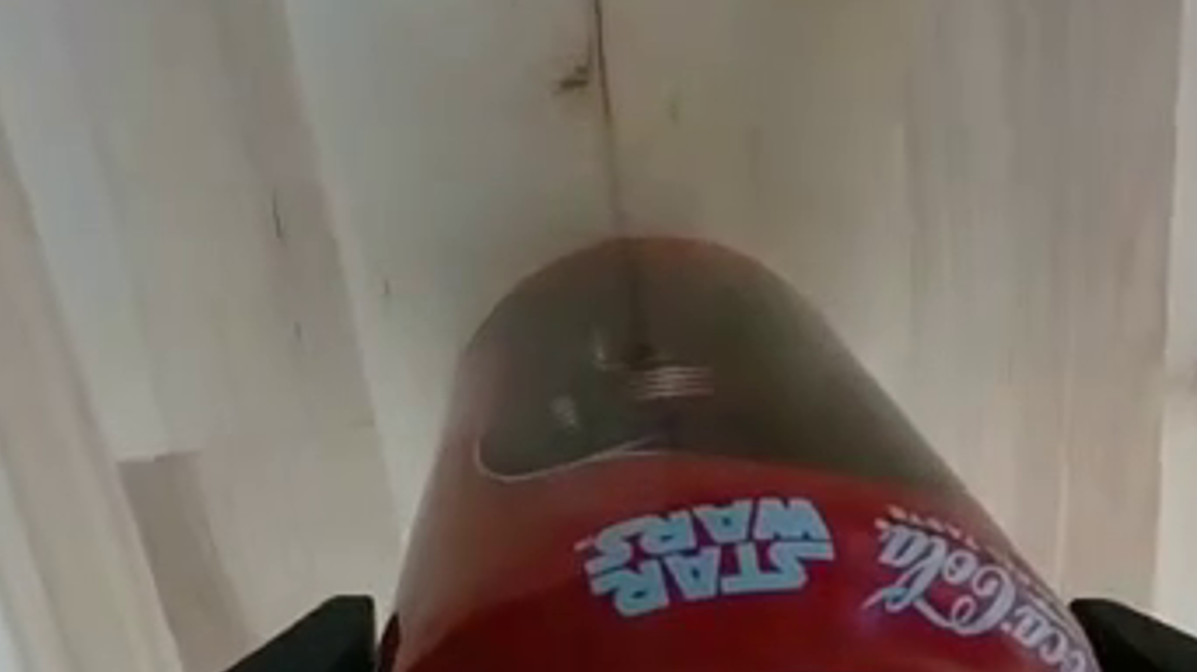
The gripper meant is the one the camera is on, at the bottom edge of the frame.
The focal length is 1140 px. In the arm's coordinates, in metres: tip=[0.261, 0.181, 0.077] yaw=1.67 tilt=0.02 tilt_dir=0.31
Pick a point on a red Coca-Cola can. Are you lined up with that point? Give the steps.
Red Coca-Cola can: pixel (729, 512)
Spot straight below the gripper: (761, 657)
Error right in the picture: about -0.006 m
Error up in the picture: about 0.025 m
Picture right, in the arm's axes = (cos(yaw), sin(yaw)) = (cos(1.67), sin(1.67)) = (-0.099, 0.995)
Picture up, in the arm's axes = (-sin(yaw), cos(yaw)) = (-0.995, -0.099)
Move = error right * picture right + error up * picture up = -0.006 * (-0.099, 0.995) + 0.025 * (-0.995, -0.099) = (-0.024, -0.008) m
Goal = tip + move = (0.261, 0.181) + (-0.024, -0.008) = (0.237, 0.173) m
Length of the move = sqrt((-0.024)^2 + (-0.008)^2) = 0.025 m
Lined up (within 0.02 m)? 0.025 >= 0.02, so no
